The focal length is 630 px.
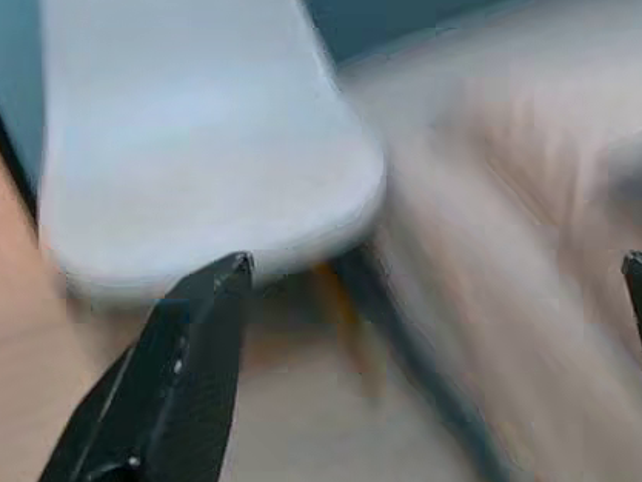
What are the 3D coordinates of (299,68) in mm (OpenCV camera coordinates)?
(-33, -269, 963)

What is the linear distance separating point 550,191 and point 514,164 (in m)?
0.08

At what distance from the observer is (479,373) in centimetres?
68.4

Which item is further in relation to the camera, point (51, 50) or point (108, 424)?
point (51, 50)

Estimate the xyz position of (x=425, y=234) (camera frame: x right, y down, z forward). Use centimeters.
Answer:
(12.9, -0.8, 75.9)

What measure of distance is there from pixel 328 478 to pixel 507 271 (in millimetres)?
505

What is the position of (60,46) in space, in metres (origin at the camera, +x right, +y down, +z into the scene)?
(-0.379, -0.286, 0.938)

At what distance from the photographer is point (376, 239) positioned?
865 mm

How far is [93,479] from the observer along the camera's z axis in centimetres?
6.9

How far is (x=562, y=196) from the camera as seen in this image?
603 millimetres

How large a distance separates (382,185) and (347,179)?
0.05 metres

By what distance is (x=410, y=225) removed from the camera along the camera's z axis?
784 mm

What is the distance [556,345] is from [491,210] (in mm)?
202

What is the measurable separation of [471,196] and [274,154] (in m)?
0.29

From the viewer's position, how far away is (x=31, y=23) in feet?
3.21

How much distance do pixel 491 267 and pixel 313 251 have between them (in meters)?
0.24

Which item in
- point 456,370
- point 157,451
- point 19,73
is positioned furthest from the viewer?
point 19,73

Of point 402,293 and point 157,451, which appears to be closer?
point 157,451

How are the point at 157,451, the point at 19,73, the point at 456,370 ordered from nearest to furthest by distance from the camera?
the point at 157,451 → the point at 456,370 → the point at 19,73

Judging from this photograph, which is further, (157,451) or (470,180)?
(470,180)

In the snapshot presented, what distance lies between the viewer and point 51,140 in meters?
0.94

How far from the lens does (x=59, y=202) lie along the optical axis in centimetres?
86.5

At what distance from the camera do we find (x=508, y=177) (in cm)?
70.9
